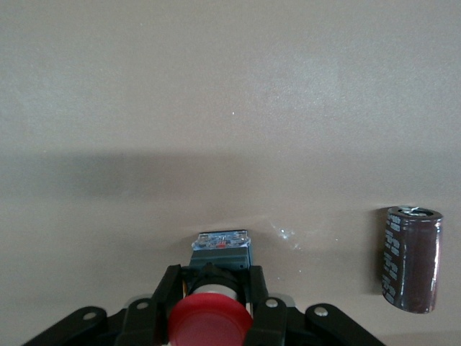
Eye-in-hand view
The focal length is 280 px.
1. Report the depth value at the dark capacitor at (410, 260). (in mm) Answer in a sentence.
In camera coordinates, the dark capacitor at (410, 260) has a depth of 167 mm.
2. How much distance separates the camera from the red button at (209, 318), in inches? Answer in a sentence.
The range from the camera to the red button at (209, 318) is 4.4 in.
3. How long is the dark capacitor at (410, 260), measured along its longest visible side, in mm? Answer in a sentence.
Physically, the dark capacitor at (410, 260) is about 65 mm in length.
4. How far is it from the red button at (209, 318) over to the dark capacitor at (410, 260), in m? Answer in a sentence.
The Euclidean distance from the red button at (209, 318) to the dark capacitor at (410, 260) measures 0.129 m.
